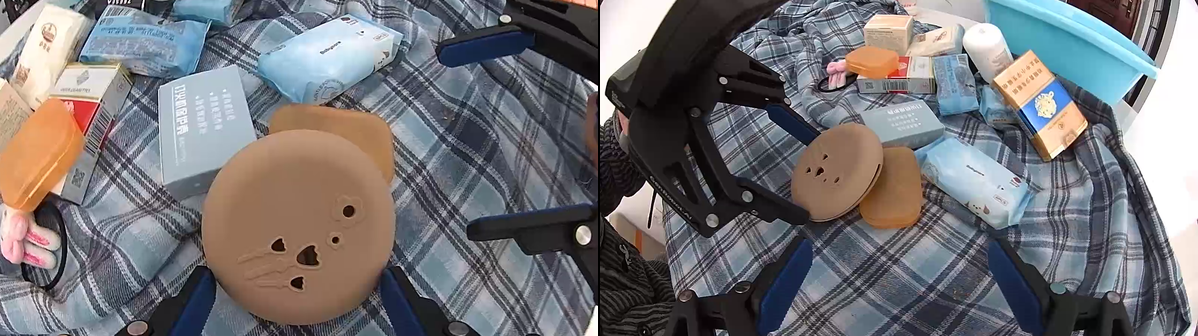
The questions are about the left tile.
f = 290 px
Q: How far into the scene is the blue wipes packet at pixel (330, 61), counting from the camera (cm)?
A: That's 14.4 cm.
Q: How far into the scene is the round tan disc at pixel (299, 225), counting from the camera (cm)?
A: That's 10.6 cm.
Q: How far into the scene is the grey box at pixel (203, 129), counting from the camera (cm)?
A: That's 12.8 cm.
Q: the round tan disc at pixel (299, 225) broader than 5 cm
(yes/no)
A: yes
